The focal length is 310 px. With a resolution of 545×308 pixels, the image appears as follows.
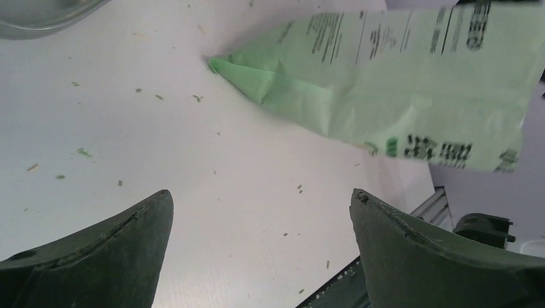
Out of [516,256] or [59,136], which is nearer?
[516,256]

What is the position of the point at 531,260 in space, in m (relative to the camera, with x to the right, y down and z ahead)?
(0.053, 0.022, 0.062)

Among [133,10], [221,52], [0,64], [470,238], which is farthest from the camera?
[470,238]

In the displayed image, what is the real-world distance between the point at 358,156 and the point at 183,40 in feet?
1.06

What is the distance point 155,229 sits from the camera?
12.2 cm

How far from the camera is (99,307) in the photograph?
0.08 metres

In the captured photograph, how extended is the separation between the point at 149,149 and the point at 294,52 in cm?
16.7

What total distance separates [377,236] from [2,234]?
0.667ft

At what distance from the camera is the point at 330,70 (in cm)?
28.9

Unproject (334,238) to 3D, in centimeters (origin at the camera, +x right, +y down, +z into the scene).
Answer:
(8.1, 11.2, 40.2)

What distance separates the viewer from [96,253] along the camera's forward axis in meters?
0.08

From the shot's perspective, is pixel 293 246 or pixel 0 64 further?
pixel 293 246

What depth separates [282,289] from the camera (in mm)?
317

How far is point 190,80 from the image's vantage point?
28.7 cm

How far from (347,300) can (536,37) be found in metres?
0.34

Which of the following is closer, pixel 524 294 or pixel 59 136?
pixel 524 294

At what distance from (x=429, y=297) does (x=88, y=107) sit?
0.23 meters

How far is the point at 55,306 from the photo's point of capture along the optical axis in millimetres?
63

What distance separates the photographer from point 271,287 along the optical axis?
30.7 centimetres

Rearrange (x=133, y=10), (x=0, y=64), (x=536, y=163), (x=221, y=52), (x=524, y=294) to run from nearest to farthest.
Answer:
(x=524, y=294) < (x=0, y=64) < (x=133, y=10) < (x=221, y=52) < (x=536, y=163)

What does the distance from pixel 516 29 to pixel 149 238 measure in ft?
0.99

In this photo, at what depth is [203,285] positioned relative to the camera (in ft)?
0.83

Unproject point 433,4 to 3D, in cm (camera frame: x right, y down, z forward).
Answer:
(37.8, -35.2, 72.7)
